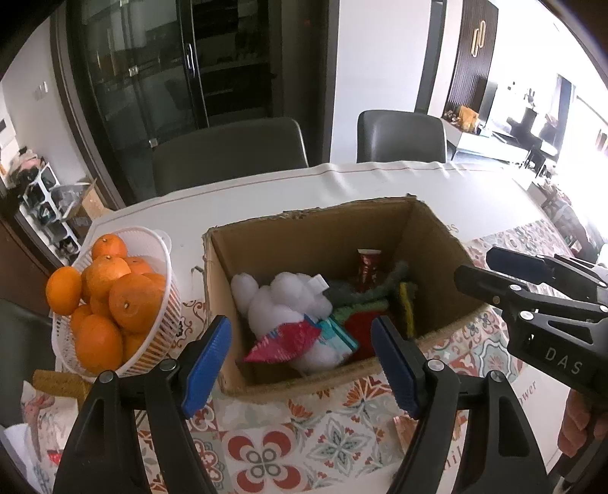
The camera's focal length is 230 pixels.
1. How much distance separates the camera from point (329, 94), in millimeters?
1067 millimeters, roughly.
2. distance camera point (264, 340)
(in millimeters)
The depth is 196 millimeters.
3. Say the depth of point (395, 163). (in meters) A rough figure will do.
0.55 meters.
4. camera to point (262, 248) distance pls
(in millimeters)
Depth: 238 millimeters.
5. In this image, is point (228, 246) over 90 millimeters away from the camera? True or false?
true
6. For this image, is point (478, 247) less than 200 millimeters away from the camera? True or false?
false
